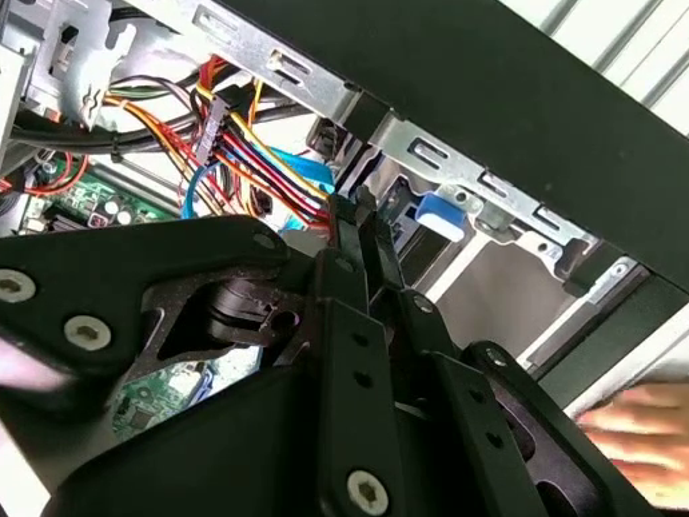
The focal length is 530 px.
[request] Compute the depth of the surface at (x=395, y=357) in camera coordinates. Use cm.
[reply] 11.6
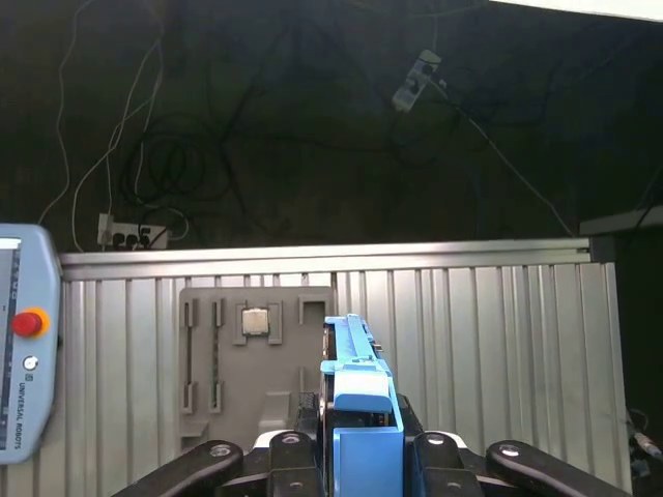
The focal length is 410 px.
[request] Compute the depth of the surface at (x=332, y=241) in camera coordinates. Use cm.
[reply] 140.2
